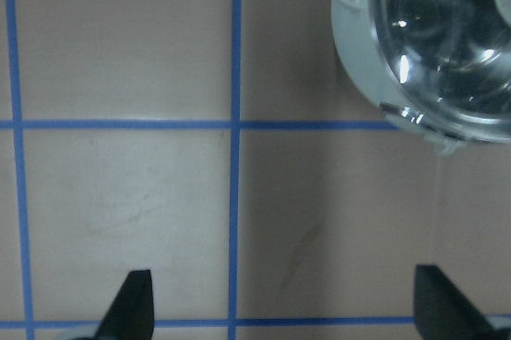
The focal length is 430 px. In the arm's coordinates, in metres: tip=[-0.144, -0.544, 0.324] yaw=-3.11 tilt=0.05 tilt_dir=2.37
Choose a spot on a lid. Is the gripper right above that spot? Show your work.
Lid: at (452, 11)
Going straight down, the gripper lands at: (248, 134)
Offset right in the image ≈ 0.186 m
Offset up in the image ≈ 0.125 m
Image right, in the arm's axes = (cos(yaw), sin(yaw)) = (cos(-3.11), sin(-3.11)) = (-1.000, -0.032)
Image up, in the arm's axes = (-sin(yaw), cos(yaw)) = (0.032, -1.000)
Move = offset right * image right + offset up * image up = 0.186 * (-1.000, -0.032) + 0.125 * (0.032, -1.000) = (-0.182, -0.131) m
Target = tip + move = (-0.144, -0.544) + (-0.182, -0.131) = (-0.326, -0.675) m
Distance to move = sqrt((-0.182)^2 + (-0.131)^2) = 0.224 m
Lined up (within 0.02 m)? 0.224 >= 0.02, so no
